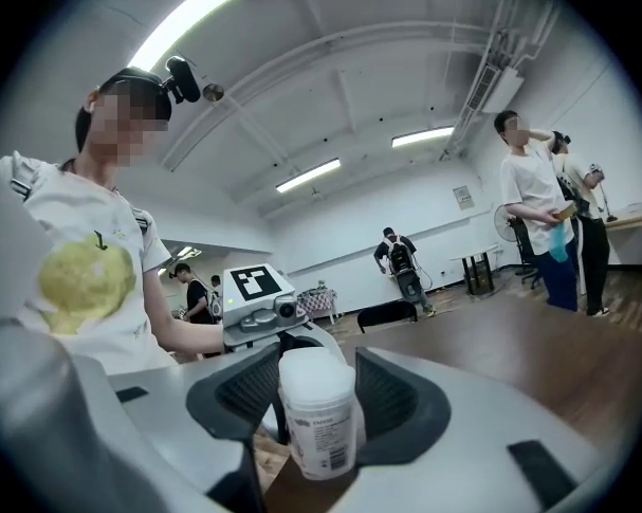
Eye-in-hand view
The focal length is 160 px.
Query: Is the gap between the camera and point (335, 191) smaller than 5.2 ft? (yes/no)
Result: No.
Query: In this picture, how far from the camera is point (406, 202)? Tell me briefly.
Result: Looks like 10.6 ft.
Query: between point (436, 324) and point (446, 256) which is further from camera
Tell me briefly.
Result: Point (446, 256) is the more distant one.
